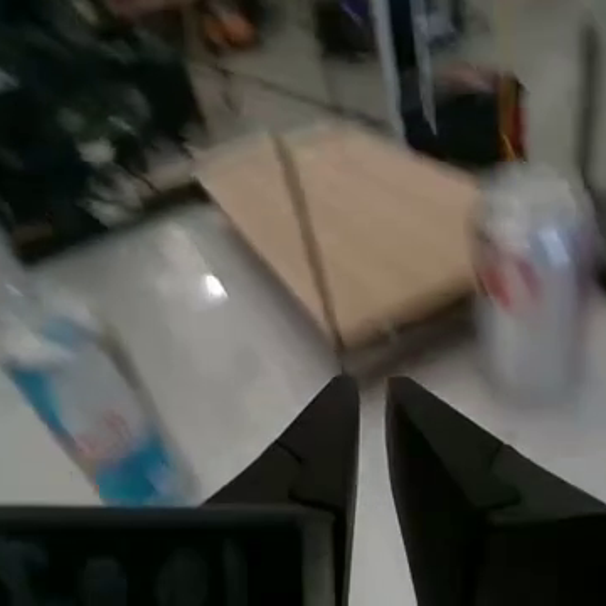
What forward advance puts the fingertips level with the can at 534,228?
18.0 centimetres along the approach axis.
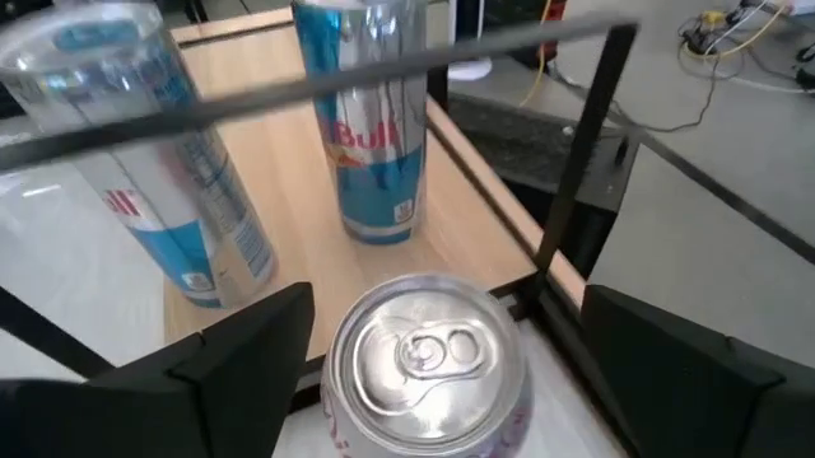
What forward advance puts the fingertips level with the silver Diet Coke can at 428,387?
2.1 centimetres along the approach axis.
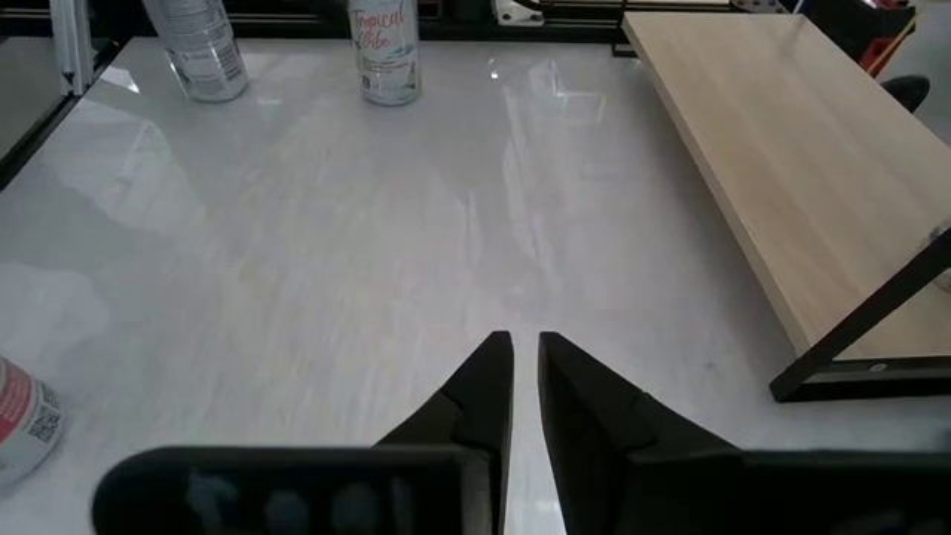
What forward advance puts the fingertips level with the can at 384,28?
33.4 centimetres along the approach axis.
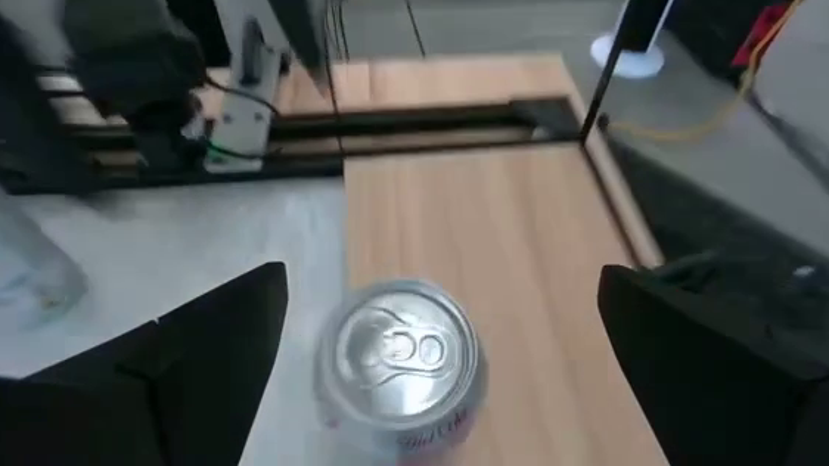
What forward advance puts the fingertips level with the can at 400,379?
4.1 centimetres along the approach axis.
